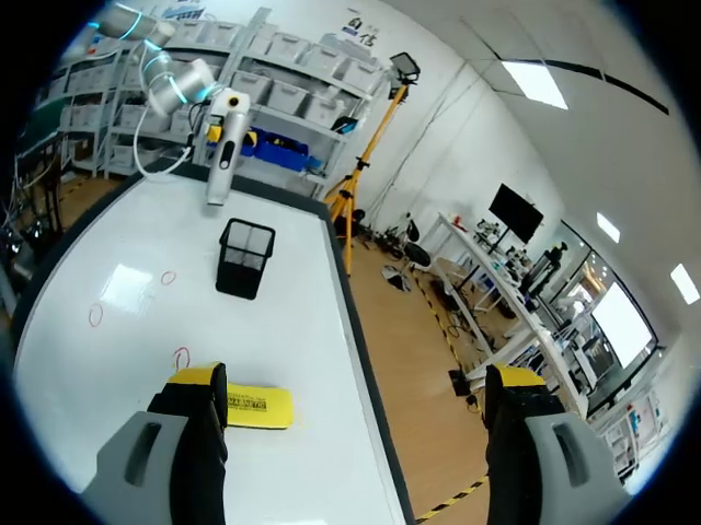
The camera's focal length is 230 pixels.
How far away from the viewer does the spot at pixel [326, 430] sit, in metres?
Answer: 0.24 m.
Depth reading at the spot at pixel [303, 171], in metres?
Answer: 1.77 m.
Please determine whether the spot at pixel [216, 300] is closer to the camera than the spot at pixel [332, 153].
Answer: Yep.
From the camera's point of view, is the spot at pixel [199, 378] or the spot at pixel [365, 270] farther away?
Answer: The spot at pixel [365, 270].
